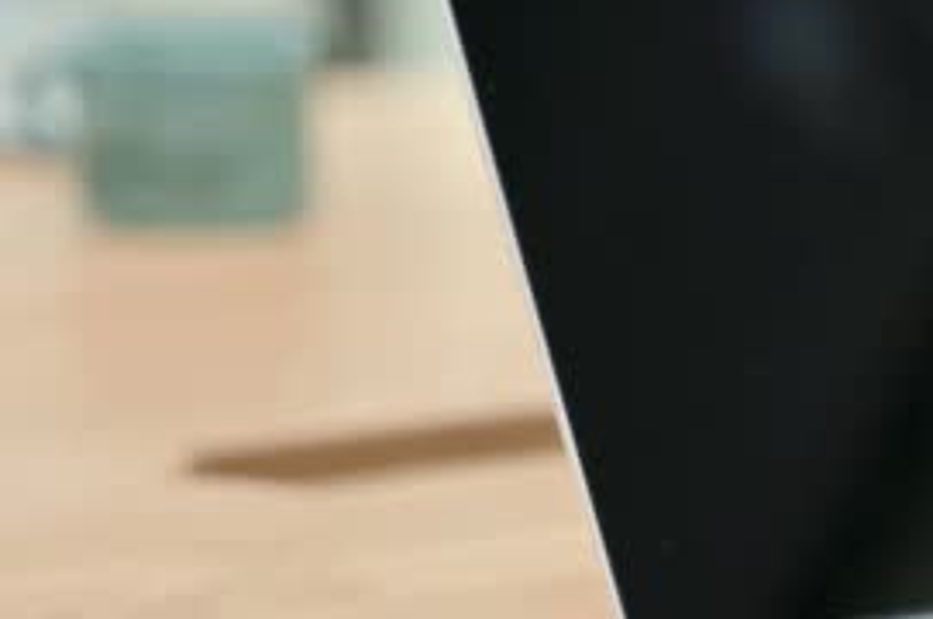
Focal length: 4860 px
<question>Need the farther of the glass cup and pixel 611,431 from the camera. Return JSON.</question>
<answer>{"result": "glass cup"}</answer>
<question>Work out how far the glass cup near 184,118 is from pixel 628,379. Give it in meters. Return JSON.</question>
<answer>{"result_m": 0.63}</answer>
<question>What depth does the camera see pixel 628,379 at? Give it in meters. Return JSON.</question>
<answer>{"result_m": 1.20}</answer>
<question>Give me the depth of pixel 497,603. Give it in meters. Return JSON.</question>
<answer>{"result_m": 1.29}</answer>
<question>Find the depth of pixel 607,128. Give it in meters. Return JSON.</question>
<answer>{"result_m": 1.22}</answer>
